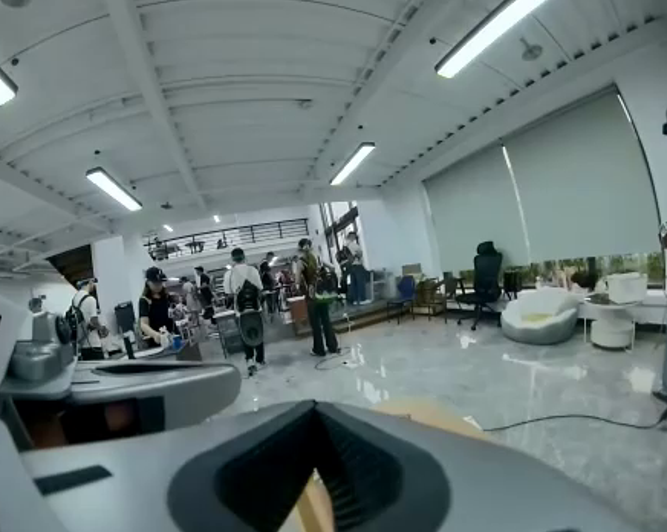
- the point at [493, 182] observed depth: 303.2 cm
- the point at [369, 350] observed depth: 280.4 cm
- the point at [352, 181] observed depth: 451.2 cm
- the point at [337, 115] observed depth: 238.7 cm
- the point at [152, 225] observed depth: 341.2 cm
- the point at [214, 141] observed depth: 226.6 cm
